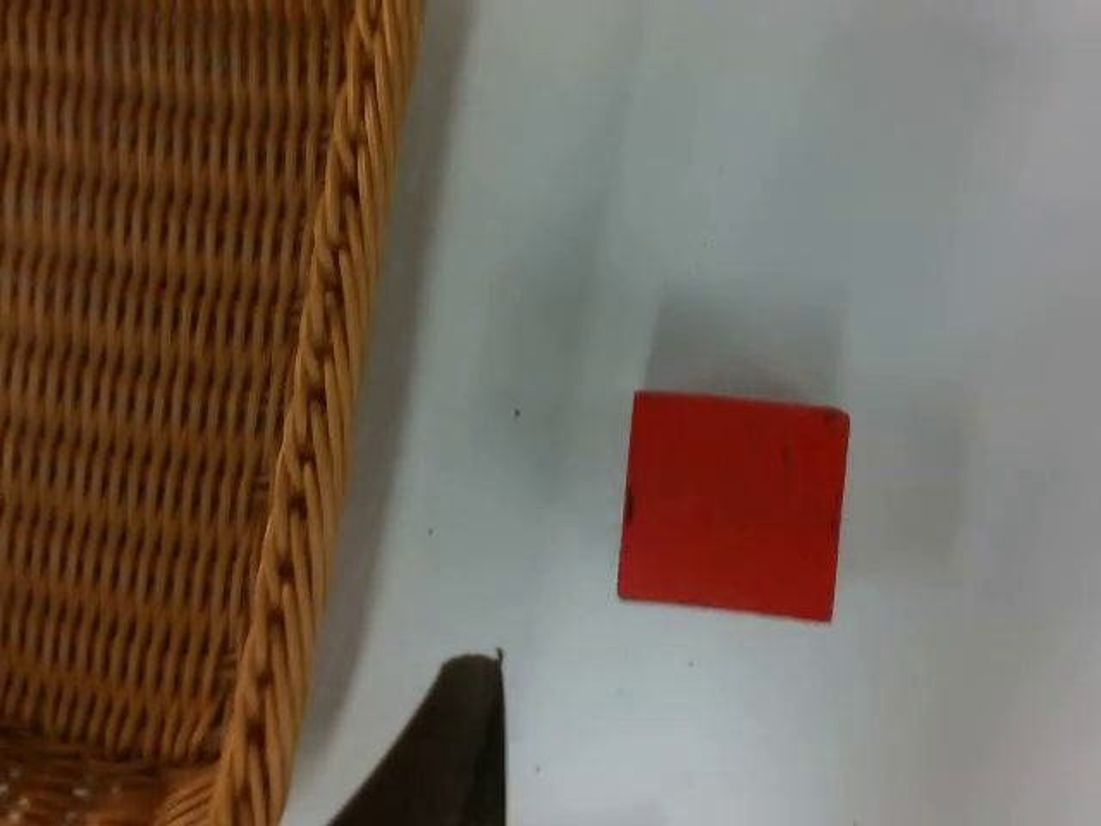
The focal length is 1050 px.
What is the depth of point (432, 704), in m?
0.103
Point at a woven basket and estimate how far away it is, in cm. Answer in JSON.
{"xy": [196, 147], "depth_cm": 29.1}
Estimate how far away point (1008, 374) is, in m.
0.278
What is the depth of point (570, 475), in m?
0.293
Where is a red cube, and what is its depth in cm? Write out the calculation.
Location: (735, 480)
Opposite edges: (627, 495), (841, 515)
Size in the image = √((841 − 627)² + (515 − 495)²) = 215 px
Actual size ≈ 4.8 cm
Depth = focal length × actual size ÷ size in the image = 1050 × 4.8 ÷ 215 = 23.4 cm
